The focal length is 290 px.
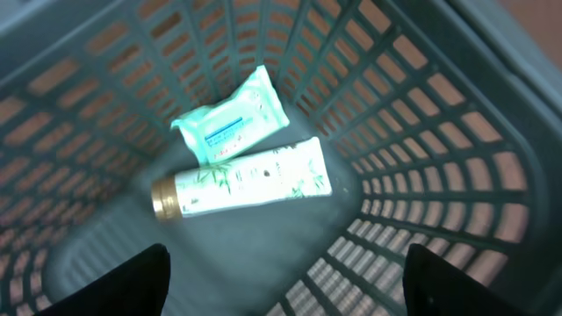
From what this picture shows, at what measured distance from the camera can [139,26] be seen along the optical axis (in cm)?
17.7

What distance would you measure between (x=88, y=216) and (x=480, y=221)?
0.389 m

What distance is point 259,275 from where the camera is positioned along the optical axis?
0.356m

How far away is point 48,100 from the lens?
0.170 meters

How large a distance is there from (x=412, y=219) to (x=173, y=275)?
28.0 cm

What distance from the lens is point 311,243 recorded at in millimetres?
370

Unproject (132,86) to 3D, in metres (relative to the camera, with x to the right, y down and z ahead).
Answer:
(-0.116, -0.056, 0.218)

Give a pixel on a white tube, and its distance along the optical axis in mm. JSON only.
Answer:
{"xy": [241, 178], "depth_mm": 349}

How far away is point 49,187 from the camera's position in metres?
0.237

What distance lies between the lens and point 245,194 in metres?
0.348

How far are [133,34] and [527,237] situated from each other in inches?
10.73

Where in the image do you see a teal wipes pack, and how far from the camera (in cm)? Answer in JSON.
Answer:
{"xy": [230, 127], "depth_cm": 35.0}

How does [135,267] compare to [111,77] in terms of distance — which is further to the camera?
[111,77]

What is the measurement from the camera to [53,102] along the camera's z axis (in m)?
0.174

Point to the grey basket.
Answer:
[421, 132]

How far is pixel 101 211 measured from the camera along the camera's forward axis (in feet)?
1.112

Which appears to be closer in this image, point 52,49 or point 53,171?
point 52,49

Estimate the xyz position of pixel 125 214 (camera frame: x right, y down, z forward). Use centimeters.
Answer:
(-19.3, 6.8, 34.6)

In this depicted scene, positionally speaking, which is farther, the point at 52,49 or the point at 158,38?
the point at 158,38

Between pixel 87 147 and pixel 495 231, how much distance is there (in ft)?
1.020
